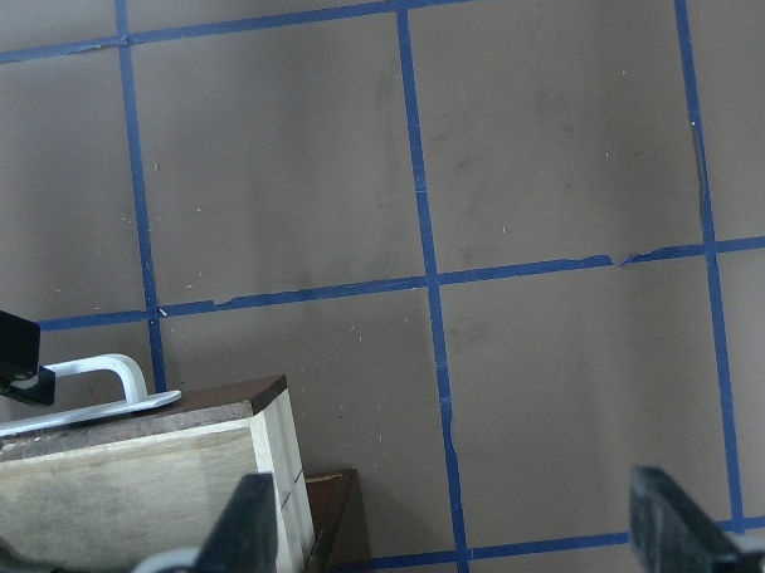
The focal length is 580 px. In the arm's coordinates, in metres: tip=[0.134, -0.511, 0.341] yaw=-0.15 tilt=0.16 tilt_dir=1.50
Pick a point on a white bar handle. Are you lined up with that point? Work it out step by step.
White bar handle: pixel (123, 366)
Spot straight below the gripper: (429, 364)
Error right in the image ≈ -0.208 m
Error up in the image ≈ 0.014 m
Image right, in the arm's axes = (cos(yaw), sin(yaw)) = (cos(-0.15), sin(-0.15)) = (0.989, -0.149)
Image up, in the arm's axes = (-sin(yaw), cos(yaw)) = (0.149, 0.989)
Move = error right · image right + error up · image up = -0.208 · (0.989, -0.149) + 0.014 · (0.149, 0.989) = (-0.204, 0.045) m
Target = tip + move = (0.134, -0.511) + (-0.204, 0.045) = (-0.070, -0.466) m
Distance to move = √((-0.204)² + 0.045²) = 0.209 m
Lined up (within 0.02 m)? 0.209 ≥ 0.02, so no
